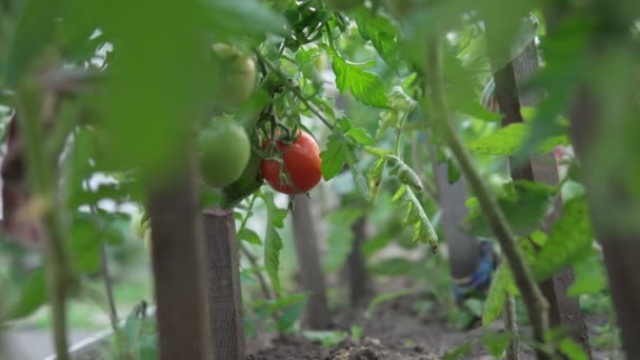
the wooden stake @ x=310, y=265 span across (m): 0.04
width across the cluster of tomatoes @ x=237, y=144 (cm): 10
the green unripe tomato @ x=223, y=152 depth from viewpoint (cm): 92
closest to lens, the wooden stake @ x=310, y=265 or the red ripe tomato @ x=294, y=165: red ripe tomato
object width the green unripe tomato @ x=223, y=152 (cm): 6
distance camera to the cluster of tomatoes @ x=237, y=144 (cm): 92
